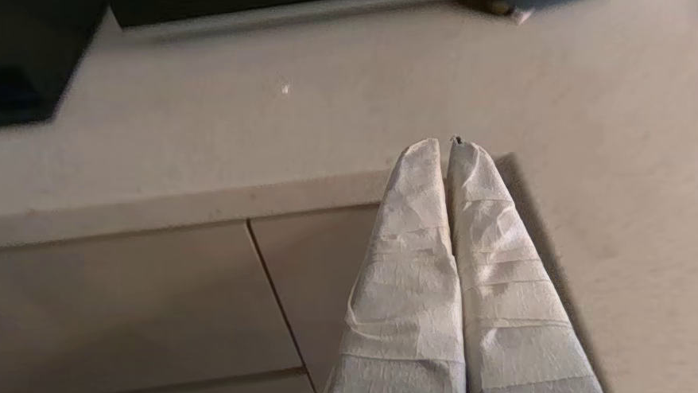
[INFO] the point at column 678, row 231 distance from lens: 32.9 cm
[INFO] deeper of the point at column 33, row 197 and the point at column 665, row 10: The point at column 665, row 10
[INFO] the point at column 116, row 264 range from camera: 44.8 cm
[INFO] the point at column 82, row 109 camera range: 47.5 cm
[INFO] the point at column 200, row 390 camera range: 64.1 cm
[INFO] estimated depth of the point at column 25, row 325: 49.5 cm
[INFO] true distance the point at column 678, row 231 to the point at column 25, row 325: 55.3 cm
